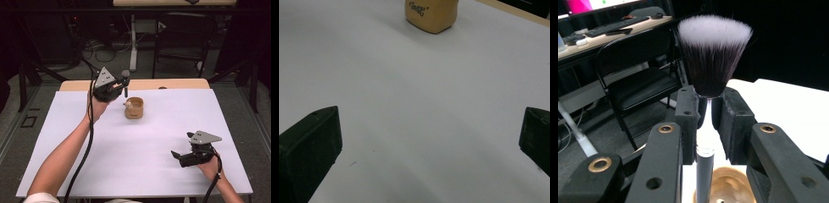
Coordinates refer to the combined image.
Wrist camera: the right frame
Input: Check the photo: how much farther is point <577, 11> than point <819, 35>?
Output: ~0.515 m.
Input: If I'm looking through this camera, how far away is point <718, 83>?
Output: ~0.087 m.
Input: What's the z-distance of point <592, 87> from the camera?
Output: ~1.425 m.
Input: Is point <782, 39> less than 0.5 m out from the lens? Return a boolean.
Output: False
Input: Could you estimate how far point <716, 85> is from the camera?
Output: ~0.088 m.
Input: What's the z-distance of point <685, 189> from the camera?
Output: ~0.298 m.
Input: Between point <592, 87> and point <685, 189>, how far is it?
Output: ~1.389 m.
